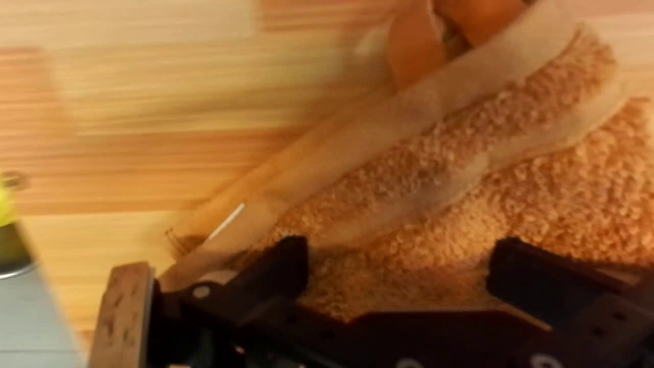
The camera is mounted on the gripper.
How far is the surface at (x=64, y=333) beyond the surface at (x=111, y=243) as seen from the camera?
About 1.4 in
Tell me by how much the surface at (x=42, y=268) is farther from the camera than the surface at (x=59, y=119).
About 1.2 in
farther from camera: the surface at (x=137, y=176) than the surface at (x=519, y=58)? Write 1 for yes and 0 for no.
1
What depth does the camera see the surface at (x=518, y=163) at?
About 4.8 in
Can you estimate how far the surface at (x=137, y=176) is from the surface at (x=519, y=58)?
About 5.3 in
